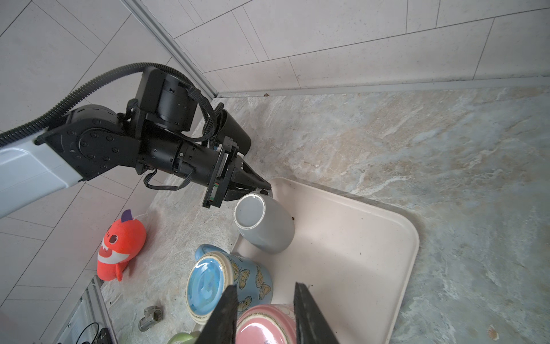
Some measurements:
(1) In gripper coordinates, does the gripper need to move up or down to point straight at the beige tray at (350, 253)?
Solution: Down.
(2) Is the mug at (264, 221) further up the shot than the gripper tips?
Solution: Yes.
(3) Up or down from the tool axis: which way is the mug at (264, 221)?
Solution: Down.
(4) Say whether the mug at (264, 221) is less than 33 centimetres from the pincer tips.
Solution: Yes.
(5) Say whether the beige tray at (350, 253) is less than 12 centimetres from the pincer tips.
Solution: No.
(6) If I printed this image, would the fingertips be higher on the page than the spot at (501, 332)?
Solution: Yes.
